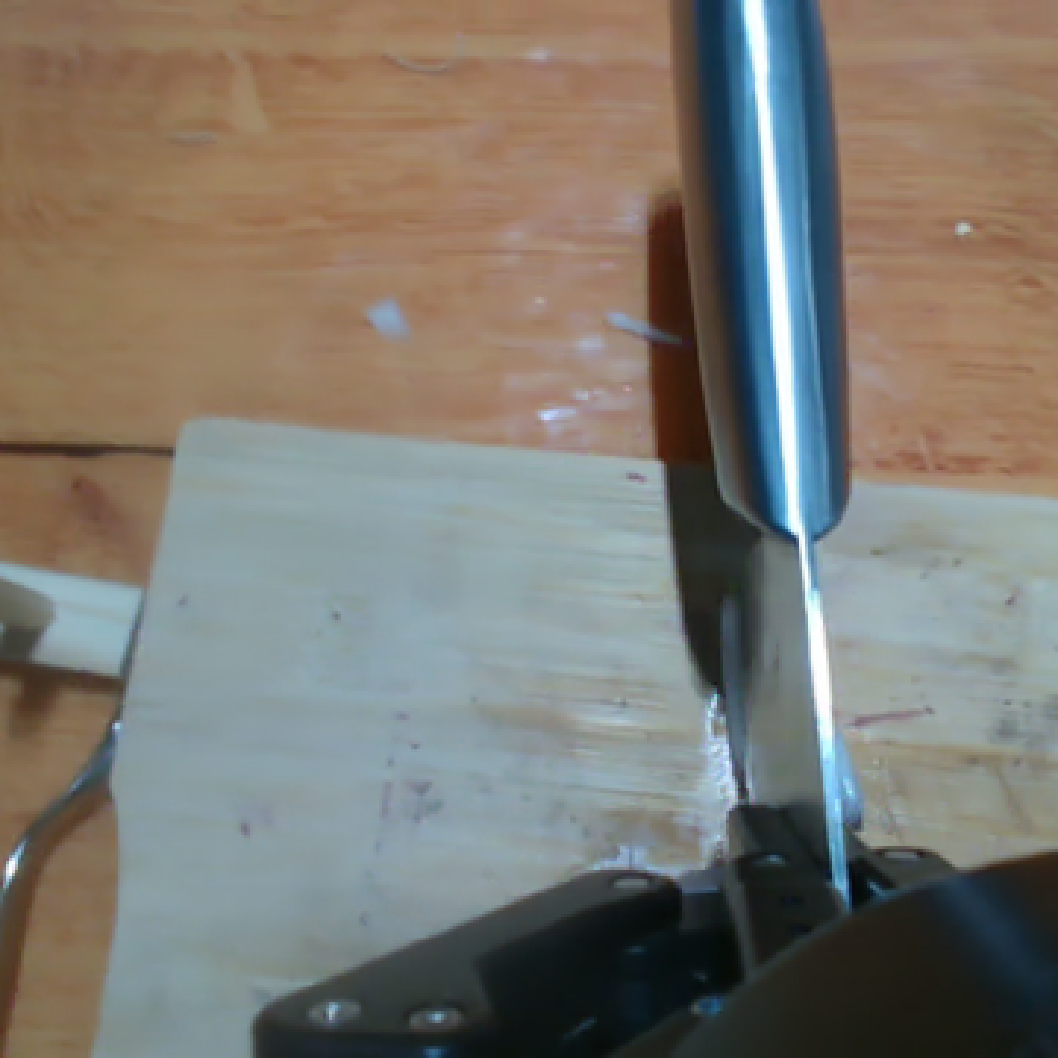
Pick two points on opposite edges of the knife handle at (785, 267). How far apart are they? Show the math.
Real size ~ 2.0 cm
Edge pixels: (692, 274), (839, 263)
Apparent size = sqrt((839 - 692)**2 + (274 - 263)**2) = 147 px
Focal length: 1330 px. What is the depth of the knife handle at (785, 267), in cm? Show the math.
Distance = focal length * real size / apparent size = 1330 * 2.0 / 147 = 18.1 cm
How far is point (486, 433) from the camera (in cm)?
30.1
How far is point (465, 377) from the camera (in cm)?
30.5
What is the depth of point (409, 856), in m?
0.261
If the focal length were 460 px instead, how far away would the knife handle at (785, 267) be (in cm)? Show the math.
Distance = focal length * real size / apparent size = 460 * 2.0 / 147 = 6.3 cm
